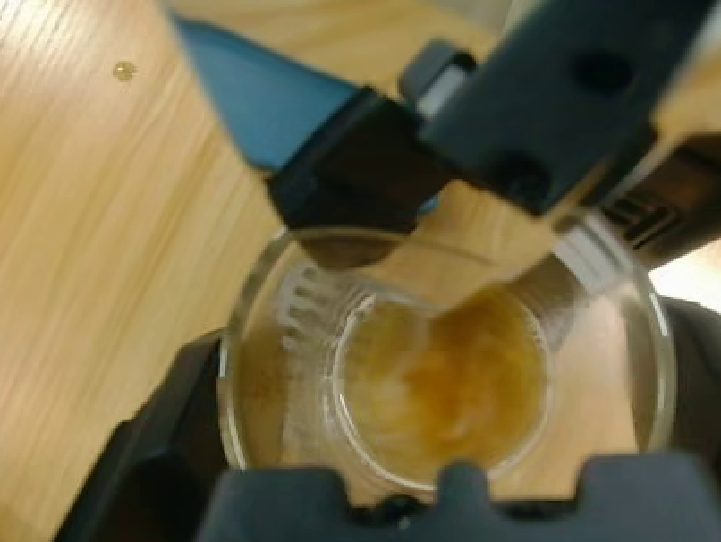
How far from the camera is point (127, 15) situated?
8.91 inches

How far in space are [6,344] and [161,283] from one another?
5.7 cm

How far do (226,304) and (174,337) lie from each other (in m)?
0.021

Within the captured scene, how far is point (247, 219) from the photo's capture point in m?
0.206

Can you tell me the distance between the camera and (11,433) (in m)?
0.197

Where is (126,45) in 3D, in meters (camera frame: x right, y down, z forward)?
(-0.084, -0.080, 0.224)

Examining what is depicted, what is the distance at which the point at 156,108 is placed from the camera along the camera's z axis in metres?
0.218

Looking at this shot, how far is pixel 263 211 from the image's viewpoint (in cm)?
20.6

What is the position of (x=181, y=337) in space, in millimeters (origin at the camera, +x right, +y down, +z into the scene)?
(-63, 24, 199)

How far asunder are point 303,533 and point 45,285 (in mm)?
190

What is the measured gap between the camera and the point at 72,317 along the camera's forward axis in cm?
20.4

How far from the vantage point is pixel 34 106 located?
0.728ft

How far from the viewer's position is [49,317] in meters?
0.205

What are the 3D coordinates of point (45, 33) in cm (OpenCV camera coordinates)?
(-11.3, -8.5, 22.8)

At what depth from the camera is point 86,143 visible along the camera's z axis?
0.217 meters

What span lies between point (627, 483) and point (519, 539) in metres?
0.013
